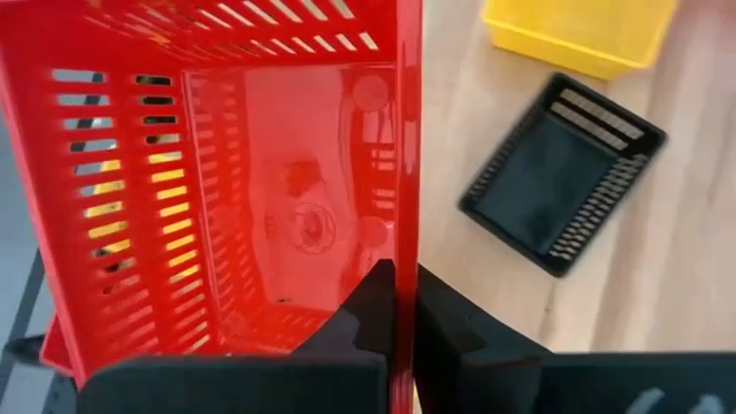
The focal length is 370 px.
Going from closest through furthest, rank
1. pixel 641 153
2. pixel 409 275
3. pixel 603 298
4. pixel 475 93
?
1. pixel 409 275
2. pixel 641 153
3. pixel 603 298
4. pixel 475 93

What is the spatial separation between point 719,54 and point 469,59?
23.6cm

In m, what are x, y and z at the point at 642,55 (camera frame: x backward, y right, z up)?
(-0.328, 0.241, 0.138)

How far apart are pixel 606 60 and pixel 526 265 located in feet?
0.662

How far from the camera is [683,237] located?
0.350 m

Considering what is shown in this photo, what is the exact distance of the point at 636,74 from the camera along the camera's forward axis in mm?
372

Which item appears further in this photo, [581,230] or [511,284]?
[511,284]

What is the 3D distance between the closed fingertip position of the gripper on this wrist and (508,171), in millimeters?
312

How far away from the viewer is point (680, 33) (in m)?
0.369

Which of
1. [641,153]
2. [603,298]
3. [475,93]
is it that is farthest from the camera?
[475,93]

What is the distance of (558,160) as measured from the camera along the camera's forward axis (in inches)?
14.90

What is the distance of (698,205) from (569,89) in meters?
0.168

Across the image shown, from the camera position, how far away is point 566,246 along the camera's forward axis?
34.1 cm

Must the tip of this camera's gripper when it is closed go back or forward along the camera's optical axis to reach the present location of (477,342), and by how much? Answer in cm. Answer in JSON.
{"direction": "back", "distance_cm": 5.1}

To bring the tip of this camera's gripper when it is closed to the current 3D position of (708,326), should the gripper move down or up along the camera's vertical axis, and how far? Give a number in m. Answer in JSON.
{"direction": "down", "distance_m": 0.087}

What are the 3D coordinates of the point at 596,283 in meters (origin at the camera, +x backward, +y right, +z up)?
(-0.361, 0.220, -0.071)

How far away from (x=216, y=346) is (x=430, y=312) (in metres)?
0.151

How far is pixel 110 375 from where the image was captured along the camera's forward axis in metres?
0.035

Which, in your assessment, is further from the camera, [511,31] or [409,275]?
[511,31]

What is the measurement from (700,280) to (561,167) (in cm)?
16.1

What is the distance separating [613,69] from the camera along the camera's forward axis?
0.340 metres

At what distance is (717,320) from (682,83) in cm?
22.8

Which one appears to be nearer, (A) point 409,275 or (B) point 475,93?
(A) point 409,275

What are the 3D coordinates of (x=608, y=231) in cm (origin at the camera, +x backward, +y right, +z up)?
(-36.3, 23.4, -2.1)

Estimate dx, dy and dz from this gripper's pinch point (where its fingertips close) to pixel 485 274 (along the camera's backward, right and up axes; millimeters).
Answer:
(-272, 107, -46)

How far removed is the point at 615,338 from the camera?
353 mm

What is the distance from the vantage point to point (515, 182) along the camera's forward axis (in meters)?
0.384
